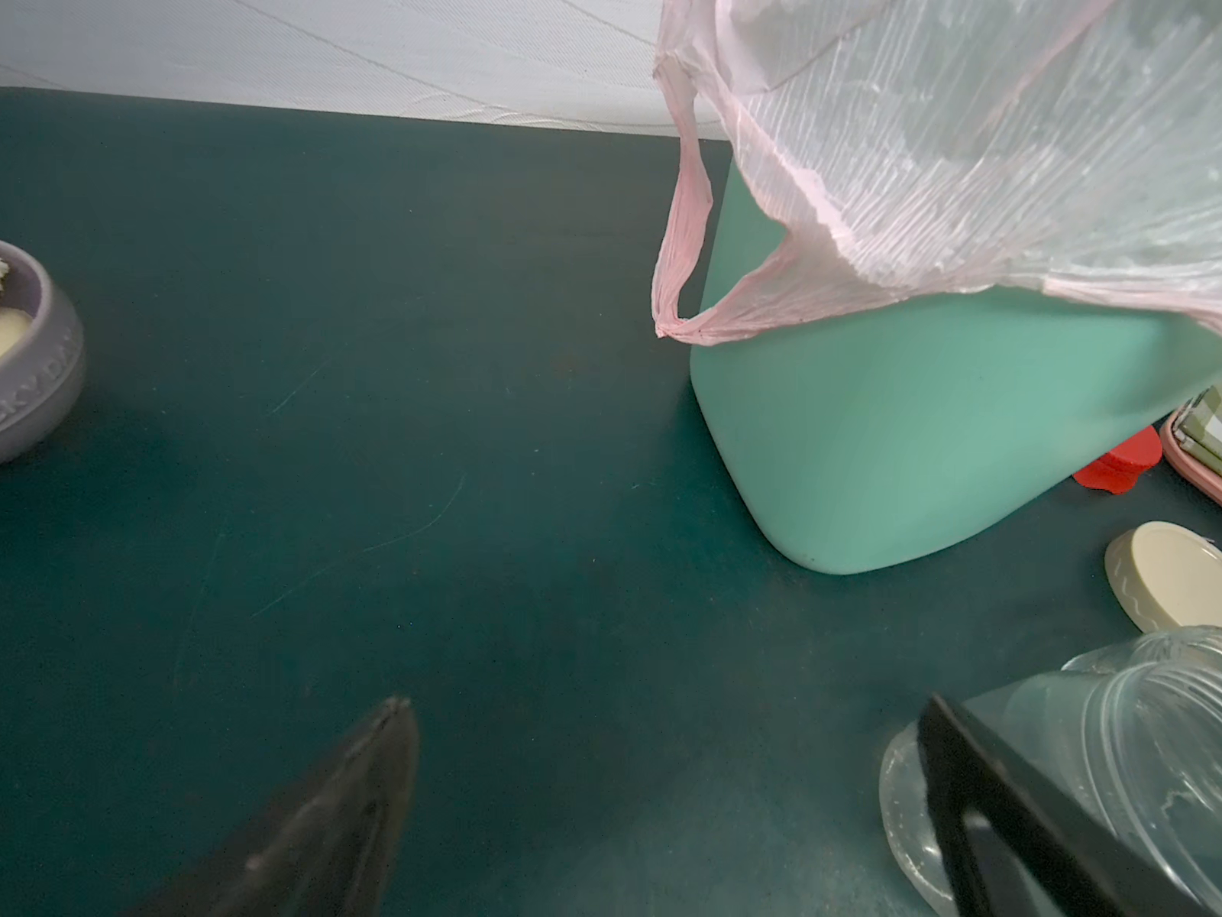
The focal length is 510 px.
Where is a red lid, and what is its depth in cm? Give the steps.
Location: (1113, 472)
Edges: (1092, 488), (1161, 443)
Size in the image = sqrt((1161 - 1092)^2 + (488 - 443)^2) = 82 px
Actual size: about 5.4 cm
Depth = focal length * actual size / size in the image = 510 * 5.4 / 82 = 33.6 cm
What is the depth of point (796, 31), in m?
0.136
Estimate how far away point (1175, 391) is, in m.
0.165
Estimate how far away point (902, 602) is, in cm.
28.7
